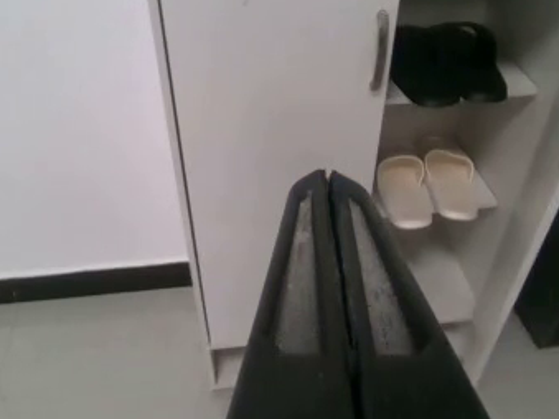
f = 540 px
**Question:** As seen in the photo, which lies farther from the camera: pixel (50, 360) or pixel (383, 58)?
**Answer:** pixel (50, 360)

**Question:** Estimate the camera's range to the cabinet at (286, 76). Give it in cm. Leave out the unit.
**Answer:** 61.2

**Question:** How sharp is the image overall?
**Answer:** Slightly soft and blurry

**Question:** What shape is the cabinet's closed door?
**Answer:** Rectangular

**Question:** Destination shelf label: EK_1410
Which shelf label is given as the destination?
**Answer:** EK_1410

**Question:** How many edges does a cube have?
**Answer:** A cube has twelve edges.

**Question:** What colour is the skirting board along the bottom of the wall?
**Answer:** Black

